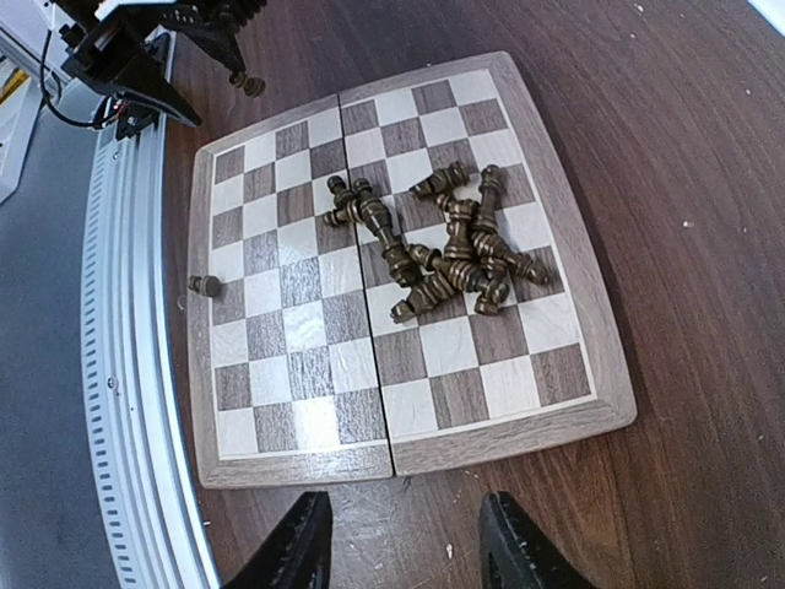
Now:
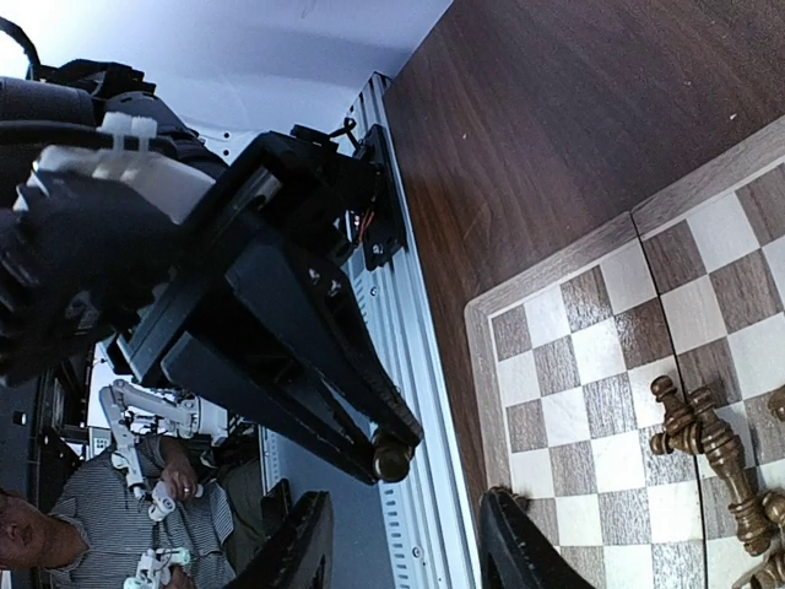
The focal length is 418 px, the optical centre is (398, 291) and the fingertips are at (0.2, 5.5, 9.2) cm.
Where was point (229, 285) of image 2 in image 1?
out of view
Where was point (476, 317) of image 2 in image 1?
[204, 157]
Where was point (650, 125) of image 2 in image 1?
[370, 56]
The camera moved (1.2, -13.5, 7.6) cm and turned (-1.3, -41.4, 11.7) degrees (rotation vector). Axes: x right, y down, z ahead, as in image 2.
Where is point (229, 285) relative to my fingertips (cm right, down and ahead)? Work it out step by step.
Match in image 1: out of view, so can't triangulate
Depth by eye ≈ 12.1 cm
Right of the camera ≈ -5.2 cm
Down from the camera ≈ -0.2 cm
Offset = (right, down, depth) − fingertips = (-5.2, -0.2, 12.1) − (0.2, 5.5, 9.2) = (-5.4, -5.7, 2.9) cm
Between the fingers? no
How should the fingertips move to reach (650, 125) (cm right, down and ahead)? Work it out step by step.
Match in image 1: (370, 56)
Lens distortion: large, but it mostly cancels out here
Corrected for the turn = (370, 56) rotated by (1.3, 41.4, -11.7) degrees = (650, -29)
Shift in y = -29 − 125 = -154 px
Pixels from centre = -29 − 291 = -320 px
Depth = (focal length × move down − pixels from centre × move ahead) / shift = (418 × (-13.5) − (-320) × 7.6) / (-154) = (-5643 − (-2432)) / (-154) = -3211 / (-154) = 20.9 cm
Right of the camera ≈ 15.4 cm
Down from the camera ≈ -10.1 cm
Offset = (right, down, depth) − fingertips = (15.4, -10.1, 20.9) − (0.2, 5.5, 9.2) = (15.2, -15.6, 11.7) cm
Between the fingers? no
